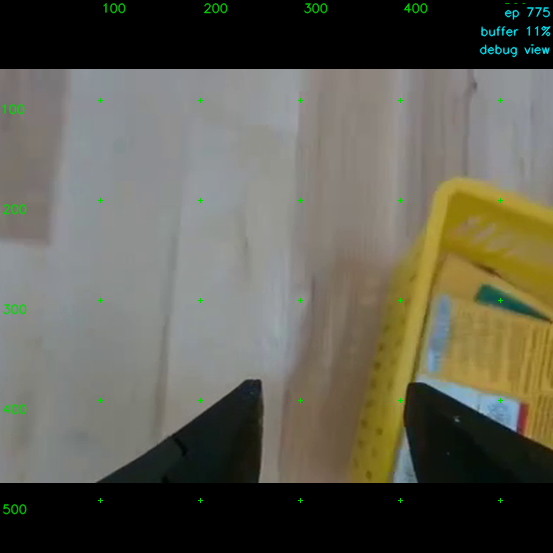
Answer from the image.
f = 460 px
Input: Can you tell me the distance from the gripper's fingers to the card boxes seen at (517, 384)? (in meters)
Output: Around 0.079 m to the card boxes seen at (517, 384).
